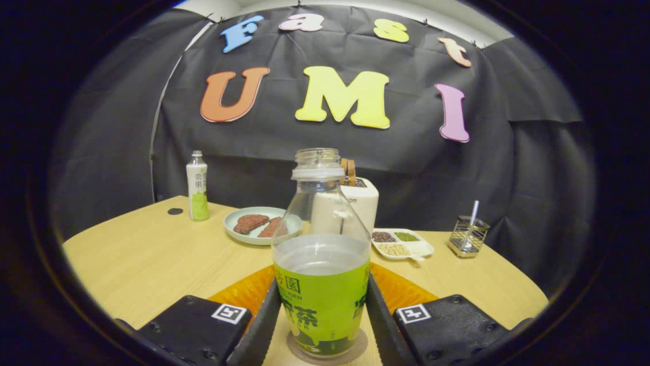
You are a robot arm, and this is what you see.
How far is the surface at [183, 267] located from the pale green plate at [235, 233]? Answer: 0.148 m
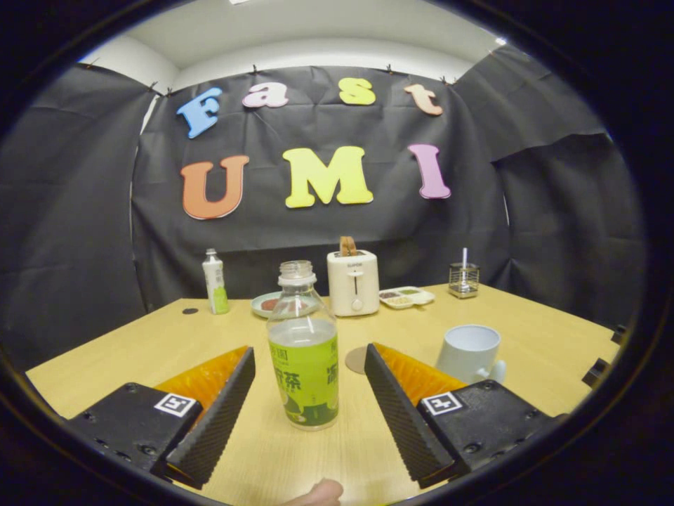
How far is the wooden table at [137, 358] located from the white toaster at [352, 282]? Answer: 0.502 m
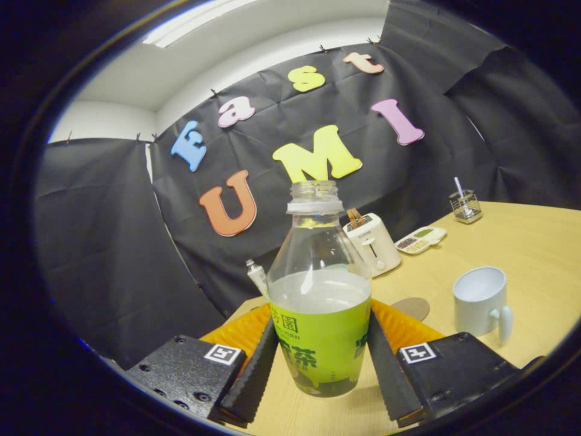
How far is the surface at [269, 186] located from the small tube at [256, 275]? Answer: 0.470 m
